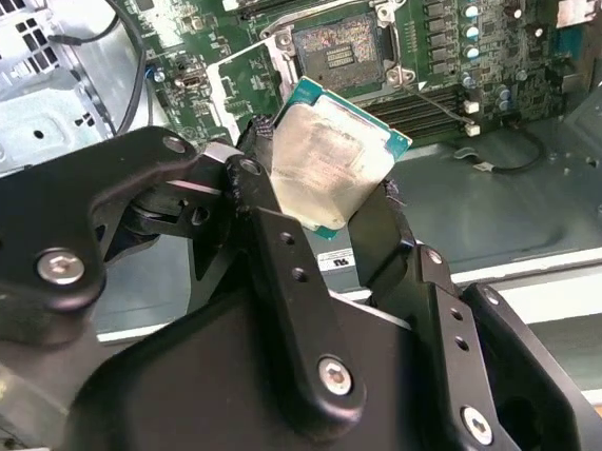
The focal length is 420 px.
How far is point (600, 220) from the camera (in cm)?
23.7
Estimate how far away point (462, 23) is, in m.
0.288
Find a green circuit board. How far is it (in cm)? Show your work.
Pixel: (384, 23)
Edges: (148, 44), (580, 44)
Apparent size = 580 - 148 = 432 px
Physical size: about 30.3 cm
Depth = focal length * physical size / apparent size = 420 * 30.3 / 432 = 29.5 cm
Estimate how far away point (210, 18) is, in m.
0.291
